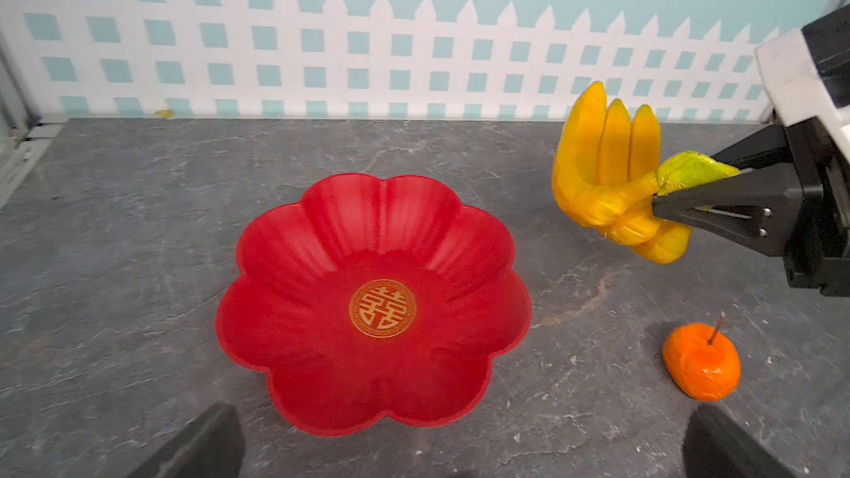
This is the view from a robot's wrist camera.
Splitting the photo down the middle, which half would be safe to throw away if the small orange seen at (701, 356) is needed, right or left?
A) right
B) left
B
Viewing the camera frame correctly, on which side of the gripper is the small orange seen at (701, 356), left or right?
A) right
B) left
A
